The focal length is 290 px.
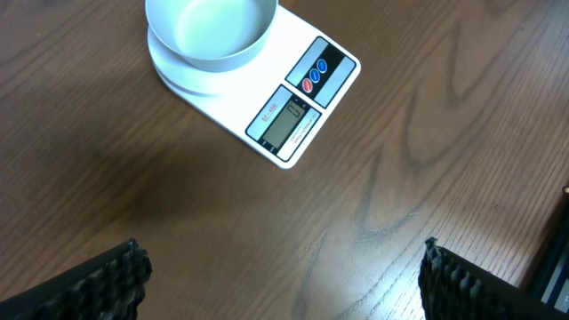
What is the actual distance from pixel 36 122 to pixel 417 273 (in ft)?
1.45

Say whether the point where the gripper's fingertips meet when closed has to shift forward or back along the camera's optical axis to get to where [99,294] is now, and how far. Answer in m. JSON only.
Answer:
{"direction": "back", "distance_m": 0.023}

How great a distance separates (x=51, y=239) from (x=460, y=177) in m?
0.44

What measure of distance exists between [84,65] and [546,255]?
0.55 metres

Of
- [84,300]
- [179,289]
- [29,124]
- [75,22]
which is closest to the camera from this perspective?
[84,300]

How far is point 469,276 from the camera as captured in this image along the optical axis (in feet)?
0.24

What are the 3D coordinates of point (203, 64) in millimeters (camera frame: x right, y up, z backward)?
(-77, 88, -264)

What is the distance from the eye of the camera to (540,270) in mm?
297

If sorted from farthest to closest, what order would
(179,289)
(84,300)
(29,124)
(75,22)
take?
(75,22) > (29,124) > (179,289) > (84,300)

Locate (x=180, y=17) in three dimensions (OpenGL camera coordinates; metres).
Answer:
(-0.108, 0.145, -0.290)

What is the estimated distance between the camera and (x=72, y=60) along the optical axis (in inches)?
13.08

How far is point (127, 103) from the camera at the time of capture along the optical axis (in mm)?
323

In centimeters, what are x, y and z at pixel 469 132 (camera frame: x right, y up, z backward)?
(21.0, 3.2, -32.9)

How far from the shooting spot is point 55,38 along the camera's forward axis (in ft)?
1.11

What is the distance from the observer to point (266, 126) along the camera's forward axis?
0.30 meters

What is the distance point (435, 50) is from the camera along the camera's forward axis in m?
0.35

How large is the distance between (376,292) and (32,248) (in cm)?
35.1

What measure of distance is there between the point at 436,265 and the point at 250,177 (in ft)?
0.78

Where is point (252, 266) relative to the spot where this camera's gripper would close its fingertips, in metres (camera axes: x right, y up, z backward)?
(-0.034, -0.074, -0.197)

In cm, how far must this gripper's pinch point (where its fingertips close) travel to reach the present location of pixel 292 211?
21.0

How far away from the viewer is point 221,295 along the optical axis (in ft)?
0.94

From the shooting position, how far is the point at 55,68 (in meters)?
0.33

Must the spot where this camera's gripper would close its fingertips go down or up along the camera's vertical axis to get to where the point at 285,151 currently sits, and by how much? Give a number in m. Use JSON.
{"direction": "up", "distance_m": 0.043}

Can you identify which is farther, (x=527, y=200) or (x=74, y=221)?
(x=527, y=200)

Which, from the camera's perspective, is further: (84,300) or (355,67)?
(355,67)

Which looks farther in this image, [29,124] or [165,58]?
[29,124]

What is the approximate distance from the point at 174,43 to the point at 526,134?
1.314 ft
